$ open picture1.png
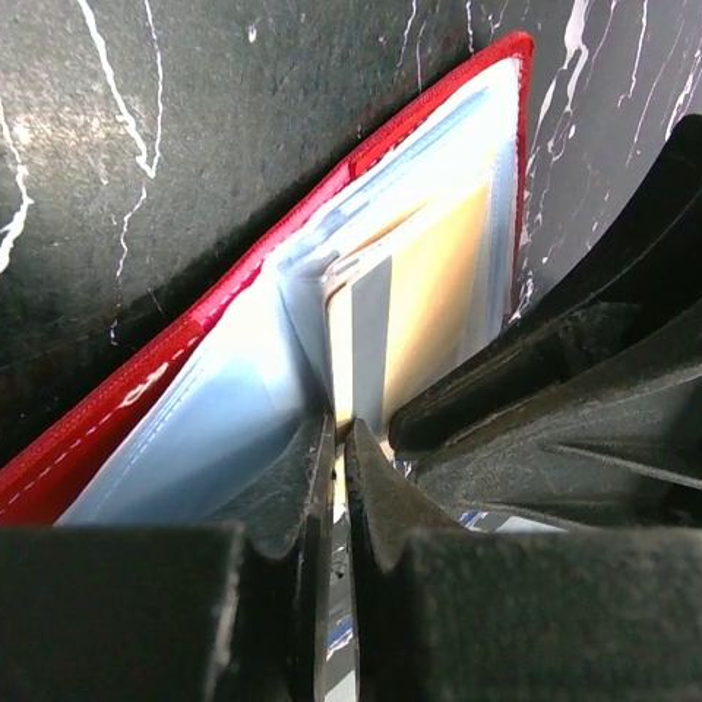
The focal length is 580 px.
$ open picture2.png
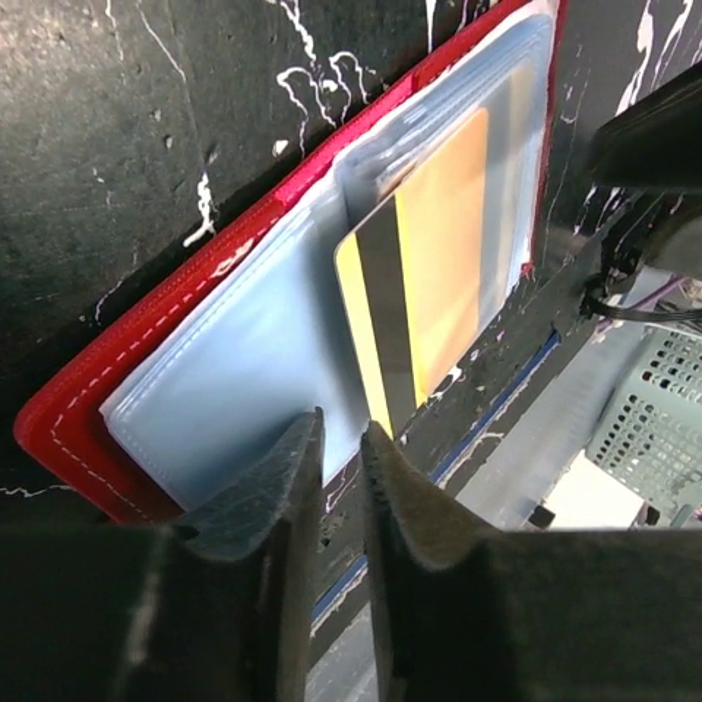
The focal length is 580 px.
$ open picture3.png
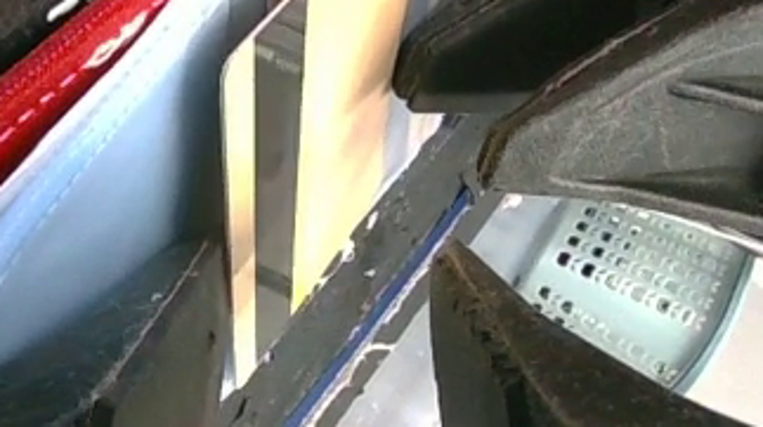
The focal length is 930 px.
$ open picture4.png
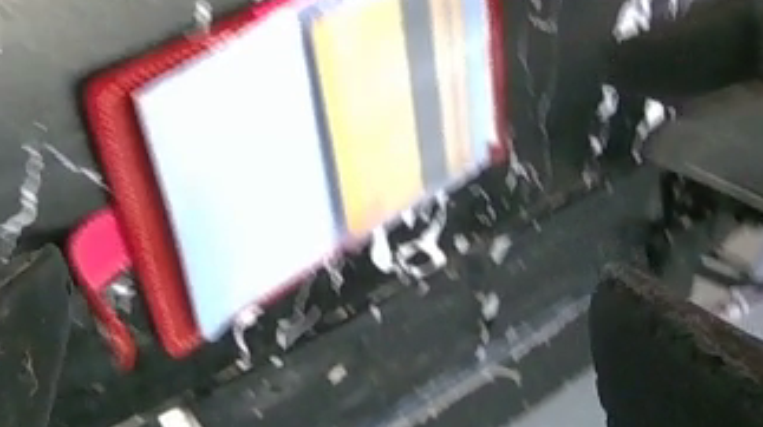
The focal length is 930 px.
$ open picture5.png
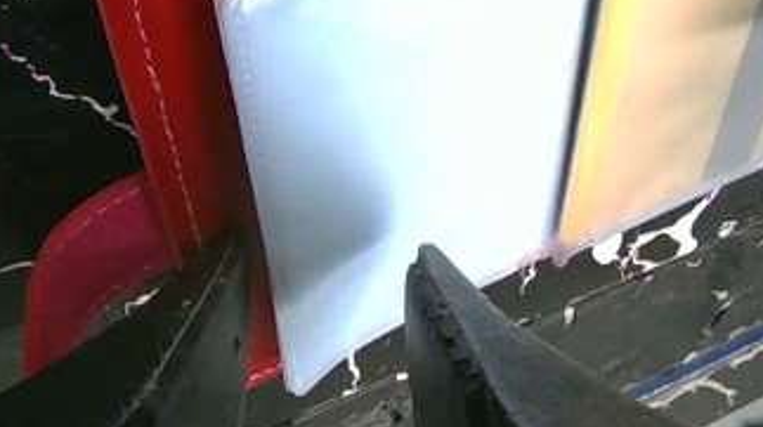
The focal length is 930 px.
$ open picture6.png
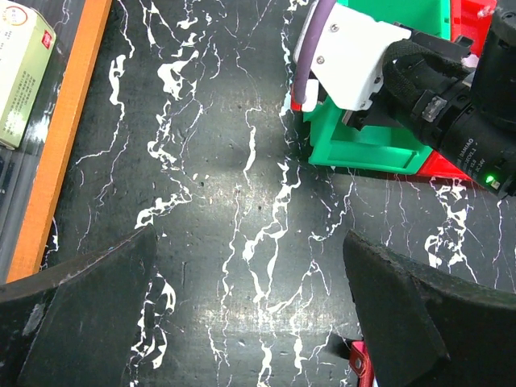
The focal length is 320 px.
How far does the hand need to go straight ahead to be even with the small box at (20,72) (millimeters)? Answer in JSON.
{"value_mm": 159}

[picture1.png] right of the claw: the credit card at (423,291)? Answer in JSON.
{"value": true}

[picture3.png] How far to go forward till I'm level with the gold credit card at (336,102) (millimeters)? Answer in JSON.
{"value_mm": 22}

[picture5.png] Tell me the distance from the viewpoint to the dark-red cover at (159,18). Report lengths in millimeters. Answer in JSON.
{"value_mm": 106}

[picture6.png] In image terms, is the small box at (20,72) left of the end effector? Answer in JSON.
{"value": true}

